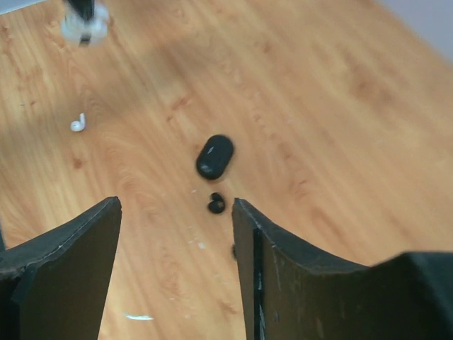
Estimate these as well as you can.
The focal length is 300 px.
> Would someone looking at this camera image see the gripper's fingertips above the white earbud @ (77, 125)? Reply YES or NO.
NO
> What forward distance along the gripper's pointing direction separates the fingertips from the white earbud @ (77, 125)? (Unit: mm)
approximately 242 mm
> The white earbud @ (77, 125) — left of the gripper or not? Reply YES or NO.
YES
